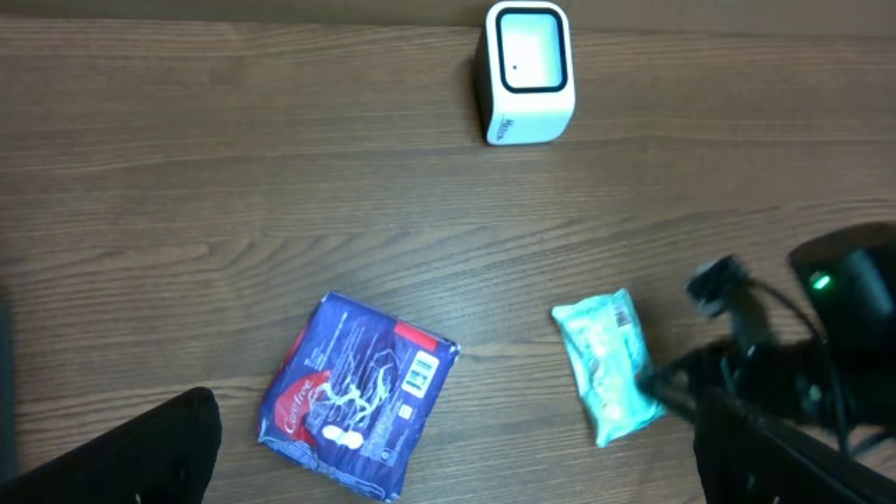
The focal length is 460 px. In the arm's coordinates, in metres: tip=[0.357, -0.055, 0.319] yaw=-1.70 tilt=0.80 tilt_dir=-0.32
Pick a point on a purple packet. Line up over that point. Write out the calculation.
Purple packet: pixel (356, 385)
Going straight down, the gripper lands at: (381, 409)
Gap right in the picture ≈ -0.019 m
Gap up in the picture ≈ 0.017 m
Picture right, in the arm's axes = (cos(yaw), sin(yaw)) = (cos(-1.70), sin(-1.70)) = (-0.129, -0.992)
Picture up, in the arm's axes = (-sin(yaw), cos(yaw)) = (0.992, -0.129)
Move = gap right × picture right + gap up × picture up = -0.019 × (-0.129, -0.992) + 0.017 × (0.992, -0.129) = (0.019, 0.017) m
New position = tip + move = (0.357, -0.055) + (0.019, 0.017) = (0.376, -0.038) m
Length of the move = √(0.019² + 0.017²) = 0.025 m
Lined up already (within 0.02 m)? 0.025 ≥ 0.02, so no
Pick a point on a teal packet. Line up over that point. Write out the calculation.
Teal packet: pixel (598, 322)
Going straight down, the gripper lands at: (381, 409)
Gap right in the picture ≈ 0.210 m
Gap up in the picture ≈ 0.082 m
Picture right, in the arm's axes = (cos(yaw), sin(yaw)) = (cos(-1.70), sin(-1.70)) = (-0.129, -0.992)
Picture up, in the arm's axes = (-sin(yaw), cos(yaw)) = (0.992, -0.129)
Move = gap right × picture right + gap up × picture up = 0.210 × (-0.129, -0.992) + 0.082 × (0.992, -0.129) = (0.054, -0.219) m
New position = tip + move = (0.357, -0.055) + (0.054, -0.219) = (0.411, -0.274) m
Length of the move = √(0.054² + (-0.219)²) = 0.226 m
Lined up already (within 0.02 m)? 0.226 ≥ 0.02, so no
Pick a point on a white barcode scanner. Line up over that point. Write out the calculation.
White barcode scanner: pixel (524, 79)
Going straight down, the gripper lands at: (381, 409)
Gap right in the picture ≈ 0.123 m
Gap up in the picture ≈ 0.310 m
Picture right, in the arm's axes = (cos(yaw), sin(yaw)) = (cos(-1.70), sin(-1.70)) = (-0.129, -0.992)
Picture up, in the arm's axes = (-sin(yaw), cos(yaw)) = (0.992, -0.129)
Move = gap right × picture right + gap up × picture up = 0.123 × (-0.129, -0.992) + 0.310 × (0.992, -0.129) = (0.292, -0.162) m
New position = tip + move = (0.357, -0.055) + (0.292, -0.162) = (0.649, -0.217) m
Length of the move = √(0.292² + (-0.162)²) = 0.334 m
Lined up already (within 0.02 m)? 0.334 ≥ 0.02, so no
